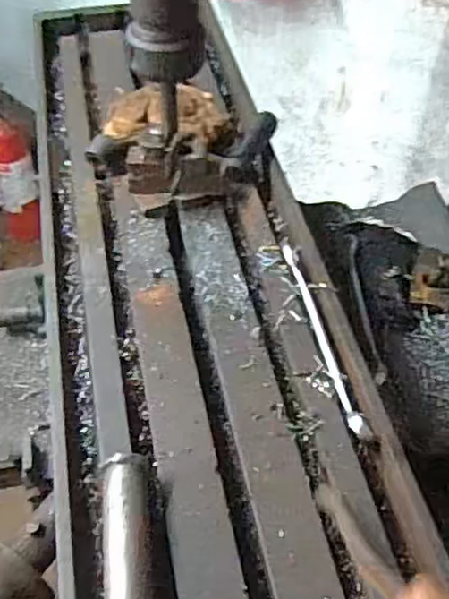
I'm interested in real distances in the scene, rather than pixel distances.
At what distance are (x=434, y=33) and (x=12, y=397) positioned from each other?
1337mm

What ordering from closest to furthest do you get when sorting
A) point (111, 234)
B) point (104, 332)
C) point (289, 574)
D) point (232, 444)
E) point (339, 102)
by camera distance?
point (289, 574) → point (232, 444) → point (104, 332) → point (111, 234) → point (339, 102)

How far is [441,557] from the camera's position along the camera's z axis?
0.446m

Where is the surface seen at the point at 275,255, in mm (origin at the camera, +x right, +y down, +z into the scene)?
(49, -42, 645)

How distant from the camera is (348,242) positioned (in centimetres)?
85.8

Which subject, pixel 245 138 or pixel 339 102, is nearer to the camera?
pixel 245 138

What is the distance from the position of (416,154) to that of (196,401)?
1436 mm

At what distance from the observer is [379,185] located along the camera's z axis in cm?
188.2

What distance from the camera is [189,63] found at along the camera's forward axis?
0.522 metres

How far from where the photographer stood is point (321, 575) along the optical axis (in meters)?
0.433

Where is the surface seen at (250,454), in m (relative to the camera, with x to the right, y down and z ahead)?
(0.020, 0.120, 0.497)

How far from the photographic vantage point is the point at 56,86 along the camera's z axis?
90.9 centimetres

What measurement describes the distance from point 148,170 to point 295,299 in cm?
20.6

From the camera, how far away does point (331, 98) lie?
5.919 feet

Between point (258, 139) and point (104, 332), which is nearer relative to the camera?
point (104, 332)

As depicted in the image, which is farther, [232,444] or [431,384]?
[431,384]

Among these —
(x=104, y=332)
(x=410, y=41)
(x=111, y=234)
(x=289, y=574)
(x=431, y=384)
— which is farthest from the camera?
(x=410, y=41)

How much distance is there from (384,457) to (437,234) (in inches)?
18.95

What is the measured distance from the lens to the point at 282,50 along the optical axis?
70.13 inches

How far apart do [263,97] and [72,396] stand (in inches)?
58.42

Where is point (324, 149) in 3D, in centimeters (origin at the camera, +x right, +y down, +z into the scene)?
(27.8, -41.7, 190.0)

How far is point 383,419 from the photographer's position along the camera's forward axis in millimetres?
526

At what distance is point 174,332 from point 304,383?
0.122 meters
